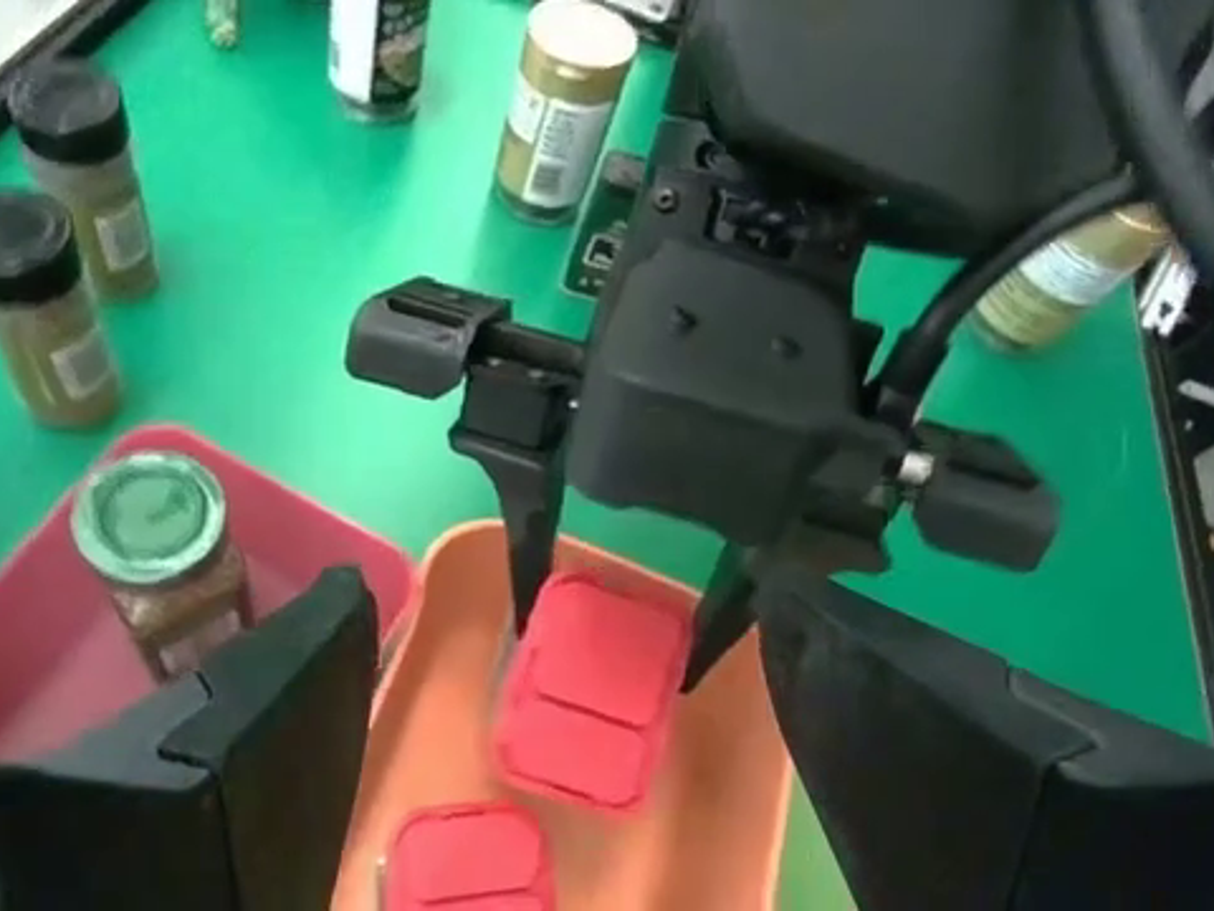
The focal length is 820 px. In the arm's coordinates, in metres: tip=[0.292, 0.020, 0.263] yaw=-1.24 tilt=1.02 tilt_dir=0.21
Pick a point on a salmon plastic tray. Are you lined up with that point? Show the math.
Salmon plastic tray: at (775, 808)
Where the gripper would land if it went straight down: (418, 867)
Error right in the picture ≈ 0.116 m
Error up in the picture ≈ 0.023 m
Picture right, in the arm's axes = (cos(yaw), sin(yaw)) = (cos(-1.24), sin(-1.24)) = (0.325, -0.946)
Picture up, in the arm's axes = (-sin(yaw), cos(yaw)) = (0.946, 0.325)
Move = error right × picture right + error up × picture up = 0.116 × (0.325, -0.946) + 0.023 × (0.946, 0.325) = (0.059, -0.102) m
Goal = tip + move = (0.292, 0.020) + (0.059, -0.102) = (0.351, -0.082) m
Length of the move = √(0.059² + (-0.102)²) = 0.118 m
Lined up (within 0.02 m)? 0.118 ≥ 0.02, so no
